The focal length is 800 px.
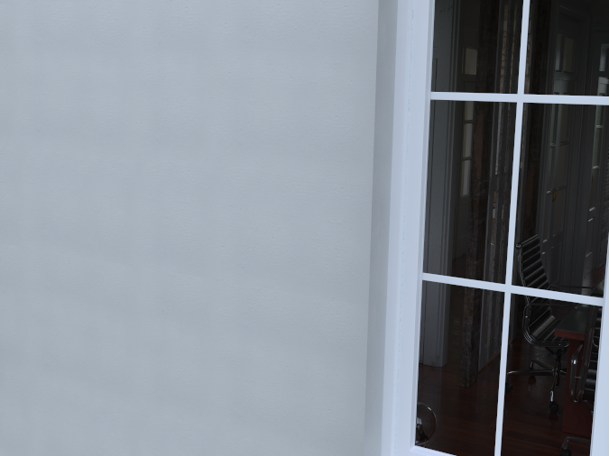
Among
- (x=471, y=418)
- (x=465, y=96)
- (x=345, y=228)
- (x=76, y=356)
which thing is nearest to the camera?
(x=465, y=96)

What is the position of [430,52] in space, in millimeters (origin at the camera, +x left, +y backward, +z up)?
(-368, -2314, 511)

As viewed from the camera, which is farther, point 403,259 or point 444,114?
point 444,114

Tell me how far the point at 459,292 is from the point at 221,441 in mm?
5138

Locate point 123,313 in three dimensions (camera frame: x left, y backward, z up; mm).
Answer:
(729, -3252, -343)

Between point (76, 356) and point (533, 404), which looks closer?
point (76, 356)

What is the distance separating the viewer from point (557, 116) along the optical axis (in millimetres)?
6835

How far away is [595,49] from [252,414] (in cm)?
573

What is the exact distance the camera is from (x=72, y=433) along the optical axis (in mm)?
3510

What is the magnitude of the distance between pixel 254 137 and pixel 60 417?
1.63 m

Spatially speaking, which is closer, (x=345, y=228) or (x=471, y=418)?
(x=345, y=228)

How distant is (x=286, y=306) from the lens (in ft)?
9.30

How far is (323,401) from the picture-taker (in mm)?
2807

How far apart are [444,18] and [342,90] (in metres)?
3.01

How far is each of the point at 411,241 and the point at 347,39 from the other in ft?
2.27

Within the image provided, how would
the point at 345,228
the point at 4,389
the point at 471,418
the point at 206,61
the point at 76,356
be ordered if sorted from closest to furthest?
the point at 345,228, the point at 206,61, the point at 76,356, the point at 4,389, the point at 471,418

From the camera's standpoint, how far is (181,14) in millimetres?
2891

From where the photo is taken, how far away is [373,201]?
2316mm

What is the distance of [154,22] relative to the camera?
2.96 meters

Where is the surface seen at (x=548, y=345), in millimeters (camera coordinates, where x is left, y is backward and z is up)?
(-1525, -4945, -737)

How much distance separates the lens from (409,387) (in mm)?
2488

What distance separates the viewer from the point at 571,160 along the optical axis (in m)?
7.42

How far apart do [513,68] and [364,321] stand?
352 cm
